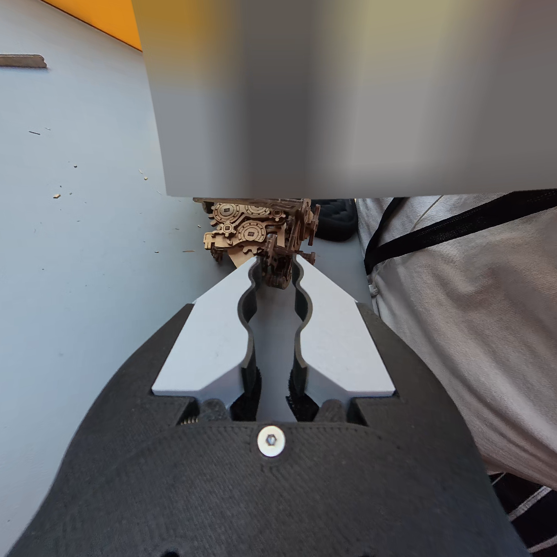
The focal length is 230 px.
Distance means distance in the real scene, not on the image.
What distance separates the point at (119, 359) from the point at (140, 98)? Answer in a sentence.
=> The point at (119, 359) and the point at (140, 98) are 0.279 meters apart.
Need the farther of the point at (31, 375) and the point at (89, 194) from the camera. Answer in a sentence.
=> As for the point at (31, 375) and the point at (89, 194), the farther away is the point at (89, 194).
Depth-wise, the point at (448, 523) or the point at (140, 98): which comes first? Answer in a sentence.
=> Comparing the point at (448, 523) and the point at (140, 98), the smaller distance from the camera belongs to the point at (448, 523).
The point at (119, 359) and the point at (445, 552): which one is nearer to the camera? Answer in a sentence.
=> Looking at the point at (119, 359) and the point at (445, 552), the camera sits closer to the point at (445, 552).
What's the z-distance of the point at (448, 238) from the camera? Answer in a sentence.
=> Judging by eye, the point at (448, 238) is 0.178 meters from the camera.
